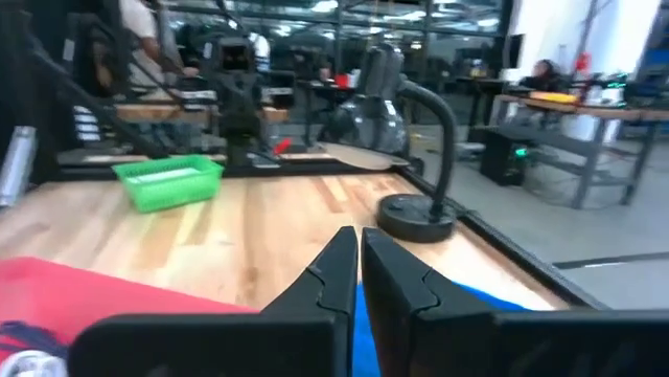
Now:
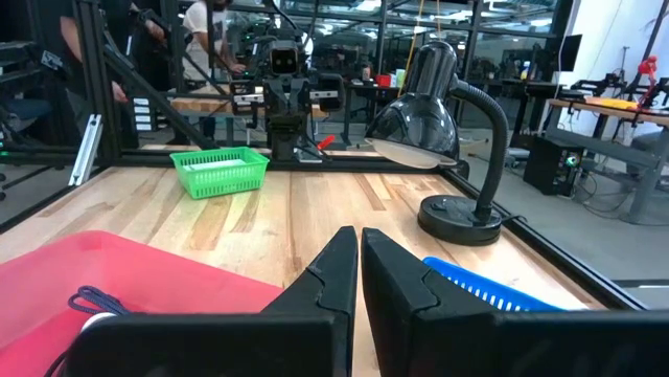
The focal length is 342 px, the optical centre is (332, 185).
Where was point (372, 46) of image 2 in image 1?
[330, 47]
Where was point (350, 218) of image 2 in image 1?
[308, 222]
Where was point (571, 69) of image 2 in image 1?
[517, 66]
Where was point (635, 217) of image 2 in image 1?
[579, 202]
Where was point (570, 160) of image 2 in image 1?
[521, 152]
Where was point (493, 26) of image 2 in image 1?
[444, 26]
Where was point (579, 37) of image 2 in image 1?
[522, 36]
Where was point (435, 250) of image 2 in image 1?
hidden
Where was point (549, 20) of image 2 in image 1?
[495, 20]
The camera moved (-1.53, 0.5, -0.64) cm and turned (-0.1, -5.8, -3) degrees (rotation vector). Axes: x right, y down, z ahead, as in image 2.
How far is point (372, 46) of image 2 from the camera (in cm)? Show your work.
Match in image 1: (330, 47)
Lens distortion: small
Corrected for the turn = (330, 47) rotated by (0.1, 5.8, 3) degrees = (372, 47)
Shift in y = 47 − 46 = 1 px, too small to triangulate
Estimated depth ≈ 437.1 cm
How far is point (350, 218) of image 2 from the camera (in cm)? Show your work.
Match in image 1: (308, 222)
Lens distortion: small
Corrected for the turn = (308, 222) rotated by (0.1, 5.8, 3) degrees = (341, 221)
Shift in x = 341 − 350 = -9 px, too small to triangulate
Estimated depth ≈ 55.5 cm
